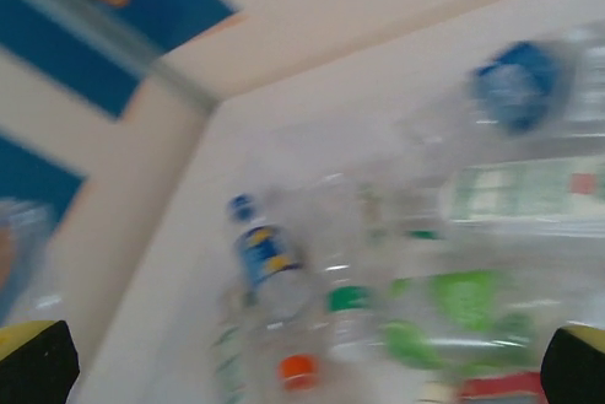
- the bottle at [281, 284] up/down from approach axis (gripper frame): Down: 21cm.
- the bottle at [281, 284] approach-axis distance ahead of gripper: 27cm.
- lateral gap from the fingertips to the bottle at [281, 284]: Left: 2cm.
